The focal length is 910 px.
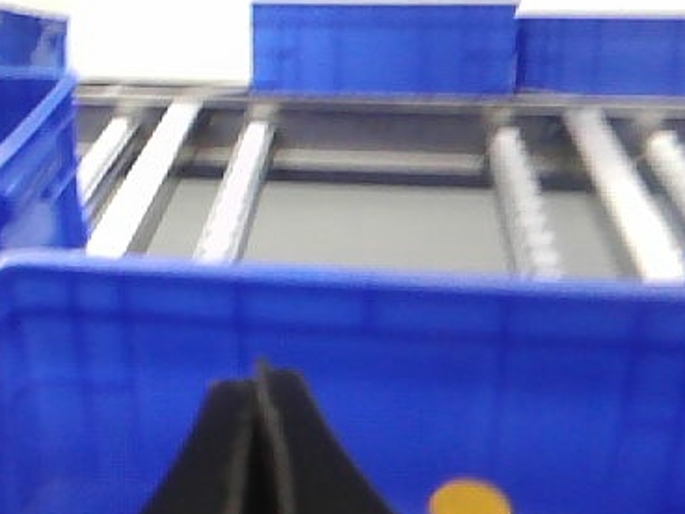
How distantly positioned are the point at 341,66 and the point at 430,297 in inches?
42.07

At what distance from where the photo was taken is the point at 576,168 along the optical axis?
113.0 centimetres

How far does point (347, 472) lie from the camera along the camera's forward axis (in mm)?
90

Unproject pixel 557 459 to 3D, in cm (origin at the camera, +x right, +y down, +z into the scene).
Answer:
(11.6, 10.9, 52.9)

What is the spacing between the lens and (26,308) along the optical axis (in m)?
0.50

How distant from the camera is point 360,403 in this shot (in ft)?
1.69

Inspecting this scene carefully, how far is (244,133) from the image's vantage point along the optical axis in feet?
3.66

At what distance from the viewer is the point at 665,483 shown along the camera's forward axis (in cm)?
53.2

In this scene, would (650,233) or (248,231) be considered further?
(248,231)

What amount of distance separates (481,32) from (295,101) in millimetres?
464

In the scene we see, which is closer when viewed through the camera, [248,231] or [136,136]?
[248,231]

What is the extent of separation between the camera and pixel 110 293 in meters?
0.49

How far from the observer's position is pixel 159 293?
1.606 feet

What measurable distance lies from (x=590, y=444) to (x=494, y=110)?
26.57 inches

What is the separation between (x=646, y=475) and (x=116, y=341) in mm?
297

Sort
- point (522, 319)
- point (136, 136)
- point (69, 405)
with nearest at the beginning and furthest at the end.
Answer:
point (522, 319), point (69, 405), point (136, 136)

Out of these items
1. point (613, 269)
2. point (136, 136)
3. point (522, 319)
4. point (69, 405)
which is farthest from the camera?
point (136, 136)

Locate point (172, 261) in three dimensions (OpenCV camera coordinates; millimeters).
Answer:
(-91, 3, 485)

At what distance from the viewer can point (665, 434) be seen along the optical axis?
1.692 ft

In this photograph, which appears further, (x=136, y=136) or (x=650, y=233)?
(x=136, y=136)

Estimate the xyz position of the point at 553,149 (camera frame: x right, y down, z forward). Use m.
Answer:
(0.255, -0.132, 1.149)

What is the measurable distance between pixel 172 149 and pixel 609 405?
643mm

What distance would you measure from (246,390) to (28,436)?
1.527 ft
